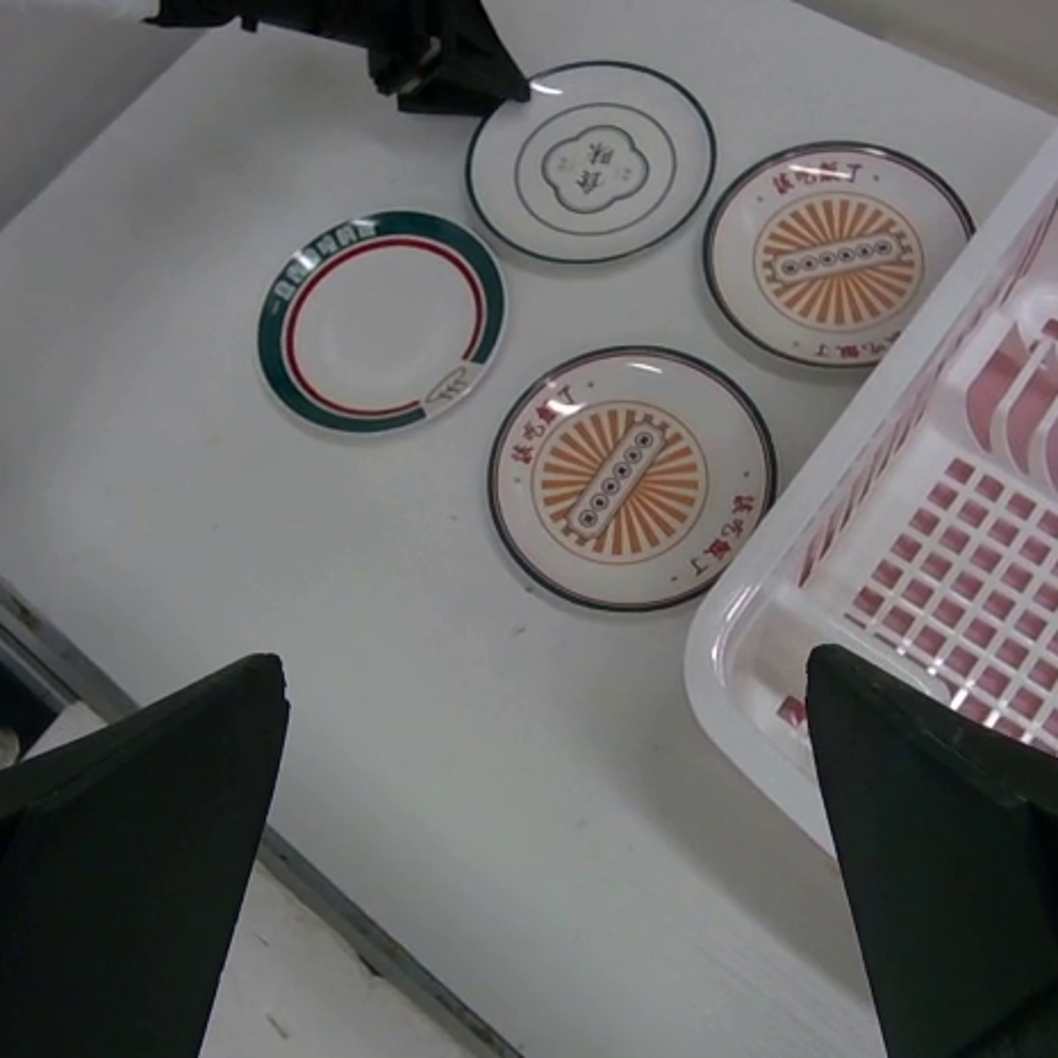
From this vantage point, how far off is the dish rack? Depth: 52.2 cm.
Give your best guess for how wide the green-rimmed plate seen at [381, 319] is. Best guess: 17.6 cm.
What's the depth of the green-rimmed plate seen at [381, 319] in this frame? It's 63.2 cm away.
